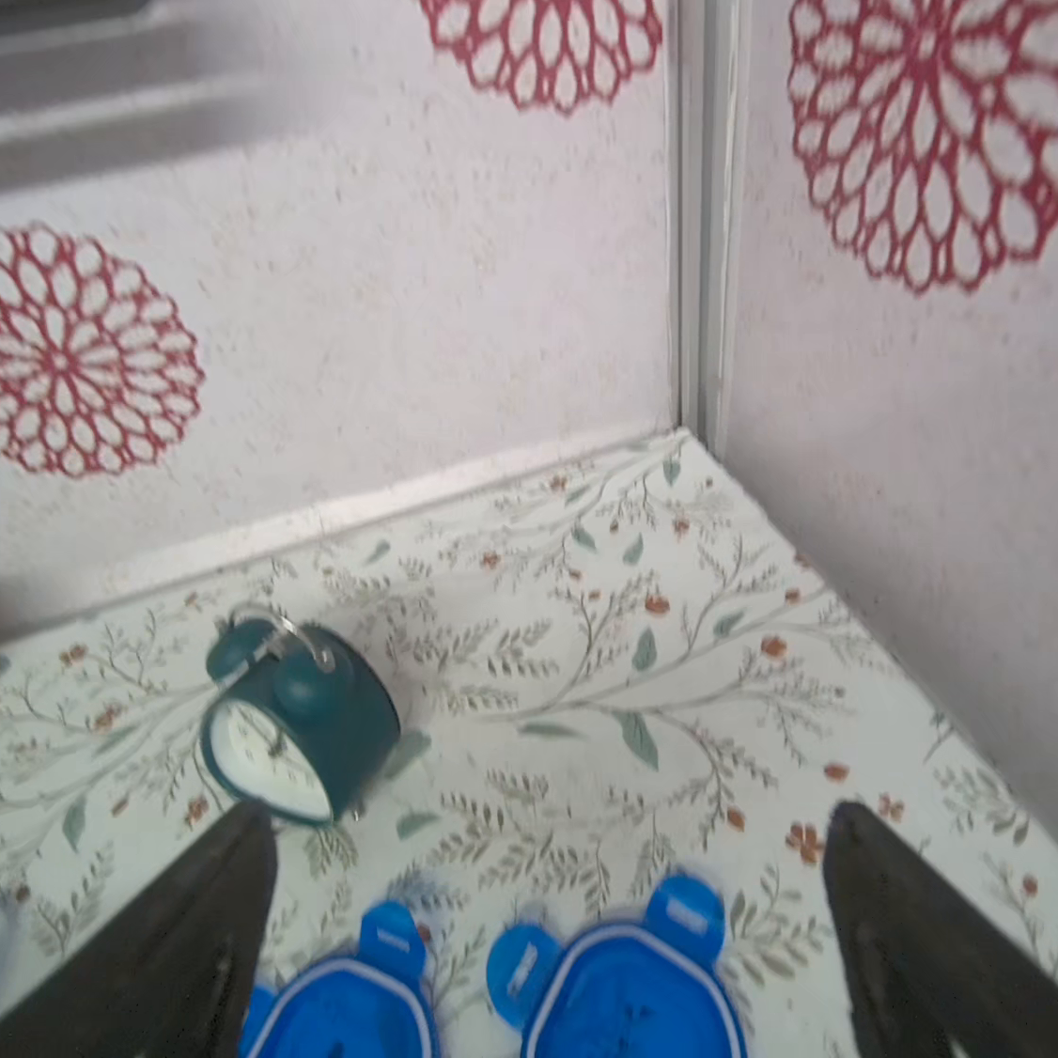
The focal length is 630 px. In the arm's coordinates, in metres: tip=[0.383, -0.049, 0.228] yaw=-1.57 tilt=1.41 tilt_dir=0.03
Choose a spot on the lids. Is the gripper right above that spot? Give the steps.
Lids: pixel (630, 994)
Going straight down, the gripper lands: below the image
Gap right in the image ≈ -0.001 m
Gap up in the image ≈ 0.051 m
Image right, in the arm's axes = (cos(yaw), sin(yaw)) = (cos(-1.57), sin(-1.57)) = (0.001, -1.000)
Image up, in the arm's axes = (-sin(yaw), cos(yaw)) = (1.000, 0.001)
Move = gap right × image right + gap up × image up = -0.001 × (0.001, -1.000) + 0.051 × (1.000, 0.001) = (0.051, 0.001) m
New position = tip + move = (0.383, -0.049) + (0.051, 0.001) = (0.434, -0.048) m
Distance to move = √(0.051² + 0.001²) = 0.051 m
Lined up (within 0.02 m)? 0.051 ≥ 0.02, so no
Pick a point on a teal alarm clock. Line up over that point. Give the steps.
Teal alarm clock: pixel (289, 721)
Going straight down, the gripper lands: below the image
Gap right in the image ≈ -0.147 m
Gap up in the image ≈ 0.130 m
Image right, in the arm's axes = (cos(yaw), sin(yaw)) = (cos(-1.57), sin(-1.57)) = (0.001, -1.000)
Image up, in the arm's axes = (-sin(yaw), cos(yaw)) = (1.000, 0.001)
Move = gap right × image right + gap up × image up = -0.147 × (0.001, -1.000) + 0.130 × (1.000, 0.001) = (0.130, 0.147) m
New position = tip + move = (0.383, -0.049) + (0.130, 0.147) = (0.513, 0.098) m
Distance to move = √(0.130² + 0.147²) = 0.196 m
Lined up already (within 0.02 m)? 0.196 ≥ 0.02, so no
